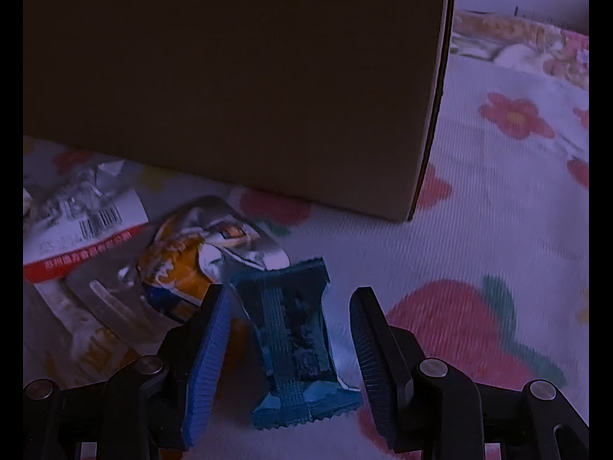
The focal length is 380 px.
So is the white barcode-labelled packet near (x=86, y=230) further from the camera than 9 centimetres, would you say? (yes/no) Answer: Yes
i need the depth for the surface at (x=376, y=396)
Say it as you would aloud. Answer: Nine centimetres
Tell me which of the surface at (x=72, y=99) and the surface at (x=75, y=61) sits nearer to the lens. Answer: The surface at (x=75, y=61)
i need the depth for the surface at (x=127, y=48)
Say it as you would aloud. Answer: Thirteen centimetres
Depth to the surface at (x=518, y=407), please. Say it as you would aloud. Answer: Seven centimetres
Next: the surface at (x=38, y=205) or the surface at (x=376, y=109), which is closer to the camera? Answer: The surface at (x=376, y=109)
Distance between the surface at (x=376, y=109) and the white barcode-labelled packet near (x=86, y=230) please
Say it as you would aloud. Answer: Thirteen centimetres
